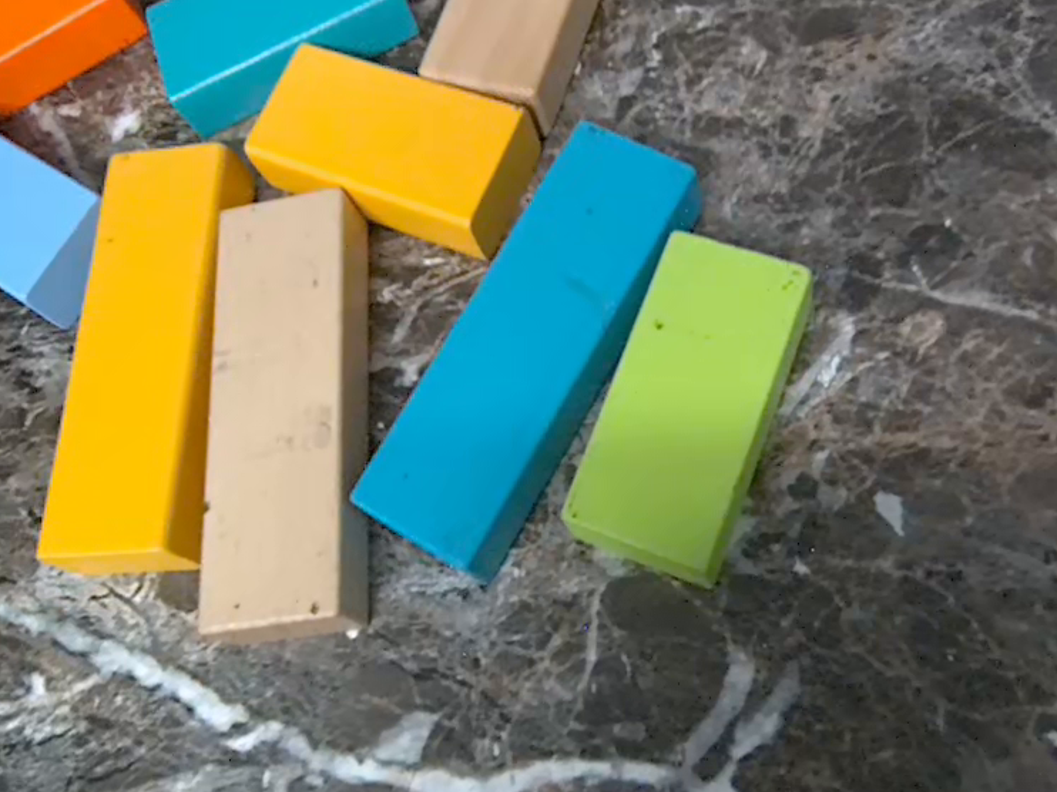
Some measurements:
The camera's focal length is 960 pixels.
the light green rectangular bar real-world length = 62 mm
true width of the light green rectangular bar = 32 mm
